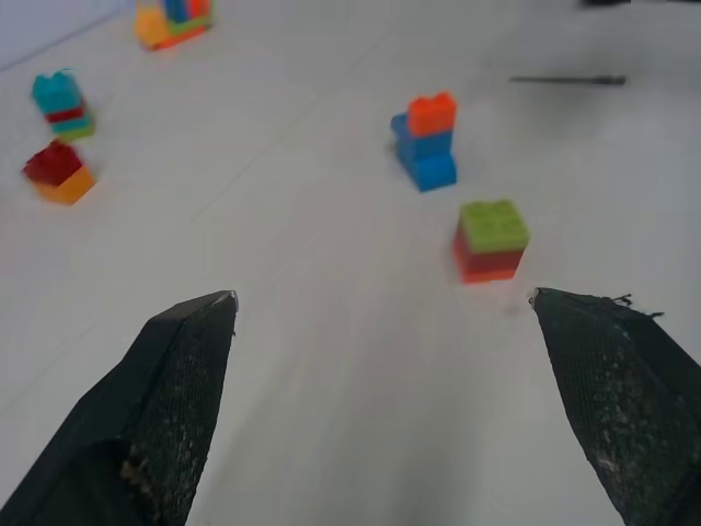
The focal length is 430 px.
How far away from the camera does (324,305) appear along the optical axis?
0.25 metres

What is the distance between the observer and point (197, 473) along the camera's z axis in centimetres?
7.5

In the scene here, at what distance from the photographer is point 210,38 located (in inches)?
21.02

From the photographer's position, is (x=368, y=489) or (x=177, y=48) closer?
(x=368, y=489)

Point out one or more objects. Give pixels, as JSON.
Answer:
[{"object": "thin dark rod", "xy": [566, 80]}]

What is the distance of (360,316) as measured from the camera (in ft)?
0.81

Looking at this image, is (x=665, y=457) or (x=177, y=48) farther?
(x=177, y=48)

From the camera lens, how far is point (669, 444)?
6.1 cm

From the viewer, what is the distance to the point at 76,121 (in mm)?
399

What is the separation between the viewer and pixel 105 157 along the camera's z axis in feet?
1.25

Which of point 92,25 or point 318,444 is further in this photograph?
point 92,25

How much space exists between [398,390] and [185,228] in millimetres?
192

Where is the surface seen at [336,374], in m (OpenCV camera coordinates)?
(-0.007, 0.056, 0.224)

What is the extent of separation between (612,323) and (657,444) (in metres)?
0.02

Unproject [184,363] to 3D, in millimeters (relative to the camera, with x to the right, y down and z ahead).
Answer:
(-28, 16, 72)

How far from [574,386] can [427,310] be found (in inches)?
6.30

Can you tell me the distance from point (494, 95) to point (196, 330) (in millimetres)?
384

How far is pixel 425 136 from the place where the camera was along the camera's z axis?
299mm
